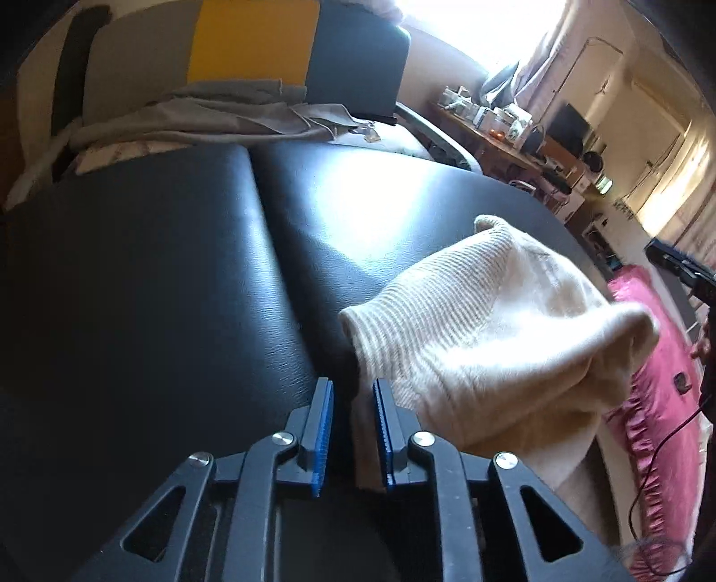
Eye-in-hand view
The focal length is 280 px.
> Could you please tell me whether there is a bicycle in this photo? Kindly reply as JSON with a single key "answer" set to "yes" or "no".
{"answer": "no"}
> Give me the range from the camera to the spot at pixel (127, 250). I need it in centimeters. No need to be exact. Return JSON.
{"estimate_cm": 19}
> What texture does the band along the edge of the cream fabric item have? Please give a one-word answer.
Ribbed
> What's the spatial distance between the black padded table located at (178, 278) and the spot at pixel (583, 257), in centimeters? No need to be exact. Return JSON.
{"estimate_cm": 95}
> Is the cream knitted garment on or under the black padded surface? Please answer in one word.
On
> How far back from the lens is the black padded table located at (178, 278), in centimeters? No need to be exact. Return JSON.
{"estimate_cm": 19}
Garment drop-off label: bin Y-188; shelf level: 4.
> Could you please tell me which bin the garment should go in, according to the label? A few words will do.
Bin Y-188
